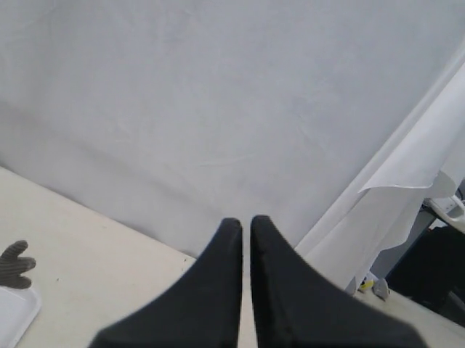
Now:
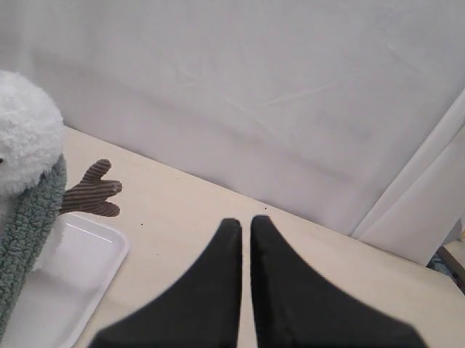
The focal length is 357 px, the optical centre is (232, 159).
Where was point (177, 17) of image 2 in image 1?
[121, 82]
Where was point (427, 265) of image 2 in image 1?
hidden
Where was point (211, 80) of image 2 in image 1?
[147, 140]
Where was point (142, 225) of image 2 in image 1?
[58, 280]
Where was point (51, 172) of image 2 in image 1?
out of view
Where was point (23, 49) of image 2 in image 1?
out of view
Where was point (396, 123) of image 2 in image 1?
[306, 194]
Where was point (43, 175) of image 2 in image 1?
out of view
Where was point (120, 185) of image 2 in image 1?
[34, 262]
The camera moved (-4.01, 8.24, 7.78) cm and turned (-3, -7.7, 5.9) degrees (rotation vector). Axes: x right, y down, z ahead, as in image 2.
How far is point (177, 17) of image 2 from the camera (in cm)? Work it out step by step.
In image 1: (121, 82)
Lens distortion: small
With the camera's turn undone = (121, 82) rotated by (3, 7.7, -5.9) degrees = (163, 74)
Parallax in y = 74 − 17 = 57 px
Pixels from centre = 74 − 159 = -85 px
Depth = (focal length × move down − pixels from centre × move ahead) / parallax = (357 × 8.24 − (-85) × 7.78) / 57 = (2941.68 − (-661.3)) / 57 = 3602.98 / 57 = 63.2 cm
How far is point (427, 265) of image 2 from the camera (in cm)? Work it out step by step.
In image 1: hidden, so can't triangulate
Depth ≈ 82.0 cm
